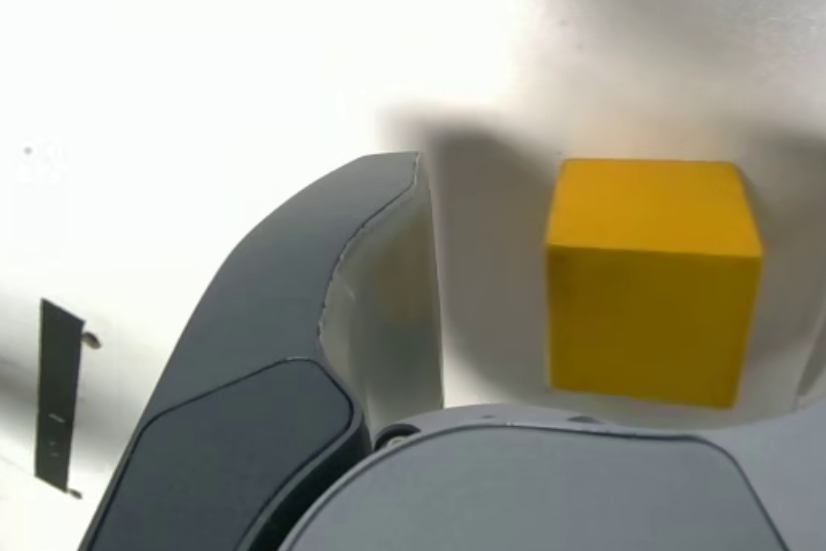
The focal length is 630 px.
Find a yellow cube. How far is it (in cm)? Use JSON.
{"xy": [651, 278], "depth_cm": 11.7}
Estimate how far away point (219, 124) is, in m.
0.182
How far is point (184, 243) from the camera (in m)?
0.211
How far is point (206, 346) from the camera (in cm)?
7.8
